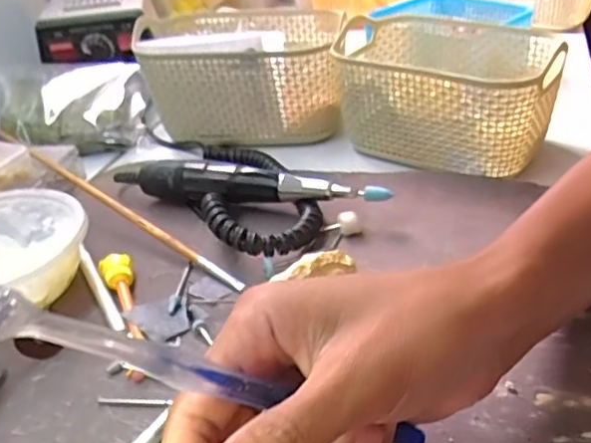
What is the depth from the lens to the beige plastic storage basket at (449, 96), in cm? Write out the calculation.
Opposite edges: (331, 52), (561, 84)
Physical size across the view ≈ 18.5 cm
Size in pixels = √((561 − 331)² + (84 − 52)²) = 232 px
Focal length ≈ 590 px
Depth = focal length × physical size / size in pixels = 590 × 18.5 / 232 = 47.0 cm
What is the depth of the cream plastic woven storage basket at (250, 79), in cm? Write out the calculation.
Opposite edges: (141, 77), (337, 77)
Physical size across the view ≈ 17.2 cm
Size in pixels = 337 − 141 = 196 px
Depth = focal length × physical size / size in pixels = 590 × 17.2 / 196 = 51.8 cm
